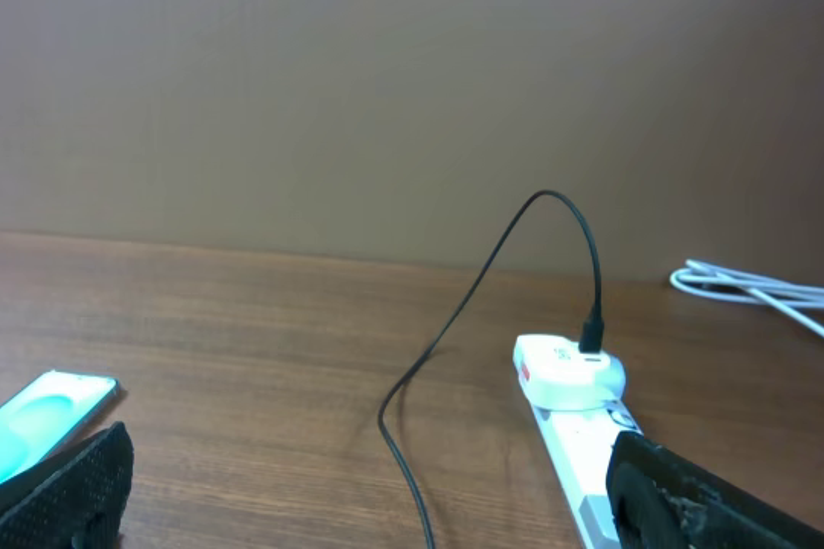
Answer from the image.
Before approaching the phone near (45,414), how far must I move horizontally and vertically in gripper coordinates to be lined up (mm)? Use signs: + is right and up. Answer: -237, -169
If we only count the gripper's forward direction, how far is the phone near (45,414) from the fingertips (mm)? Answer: 207
